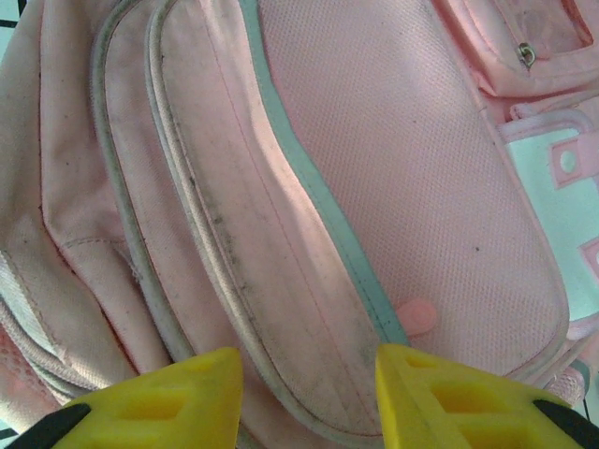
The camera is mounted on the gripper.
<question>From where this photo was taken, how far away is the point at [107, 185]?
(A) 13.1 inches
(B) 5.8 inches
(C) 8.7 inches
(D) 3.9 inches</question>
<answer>B</answer>
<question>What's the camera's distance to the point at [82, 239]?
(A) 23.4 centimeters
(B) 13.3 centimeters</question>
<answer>B</answer>
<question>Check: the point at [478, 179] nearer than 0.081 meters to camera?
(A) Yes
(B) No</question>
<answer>B</answer>
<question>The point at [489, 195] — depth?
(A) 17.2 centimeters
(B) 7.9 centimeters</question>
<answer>A</answer>
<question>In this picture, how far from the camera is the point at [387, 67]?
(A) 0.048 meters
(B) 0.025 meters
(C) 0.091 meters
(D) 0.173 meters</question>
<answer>D</answer>
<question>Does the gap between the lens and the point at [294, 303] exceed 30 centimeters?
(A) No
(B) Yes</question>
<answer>A</answer>
